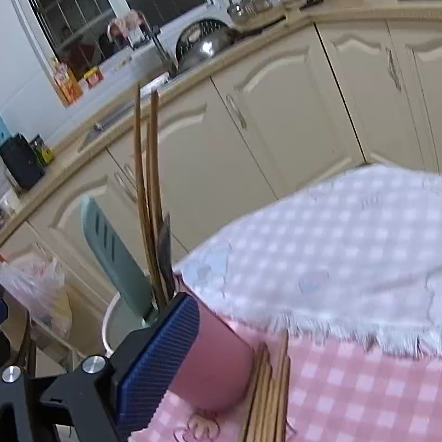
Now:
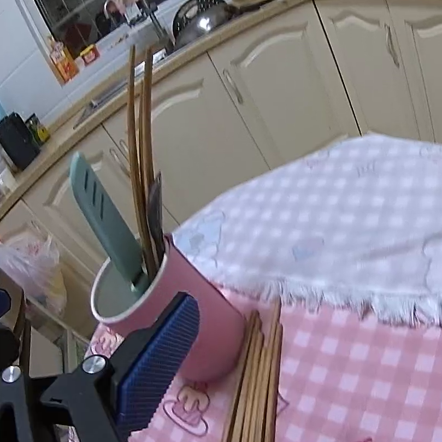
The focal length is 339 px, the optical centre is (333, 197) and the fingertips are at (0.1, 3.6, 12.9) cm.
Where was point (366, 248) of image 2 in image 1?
[370, 281]
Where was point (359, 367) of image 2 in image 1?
[365, 398]
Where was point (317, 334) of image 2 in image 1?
[324, 366]
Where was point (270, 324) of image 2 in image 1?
[278, 356]
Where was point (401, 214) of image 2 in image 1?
[405, 247]
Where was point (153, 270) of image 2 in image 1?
[163, 304]
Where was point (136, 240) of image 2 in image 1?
[145, 277]
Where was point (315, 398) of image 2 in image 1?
[322, 427]
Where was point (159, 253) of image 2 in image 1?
[169, 290]
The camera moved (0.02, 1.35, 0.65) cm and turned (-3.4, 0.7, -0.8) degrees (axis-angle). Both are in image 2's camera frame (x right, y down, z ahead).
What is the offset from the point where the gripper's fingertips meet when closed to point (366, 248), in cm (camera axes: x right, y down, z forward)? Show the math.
Match in image 1: (370, 281)
Lens distortion: too large to triangulate
Depth ≈ 28.6 cm
Right of the camera = (x - centre x) × depth / focal length = (366 - 333) × 28.6 / 339 = 2.8 cm
Down from the camera = (y - centre y) × depth / focal length = (248 - 197) × 28.6 / 339 = 4.3 cm
From the fingertips = (right, down, depth) - fingertips = (2.8, 4.3, 28.6) - (0.1, 3.6, 12.9) = (2.7, 0.7, 15.7) cm
Would closing now pinch that exact spot? no
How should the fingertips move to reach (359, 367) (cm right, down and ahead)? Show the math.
Match in image 1: (365, 398)
Lens distortion: too large to triangulate
Depth ≈ 21.5 cm
Right of the camera ≈ 1.9 cm
Down from the camera ≈ 11.9 cm
From the fingertips = (right, down, depth) - fingertips = (1.9, 11.9, 21.5) - (0.1, 3.6, 12.9) = (1.8, 8.3, 8.6) cm
Would closing now pinch that exact spot? no
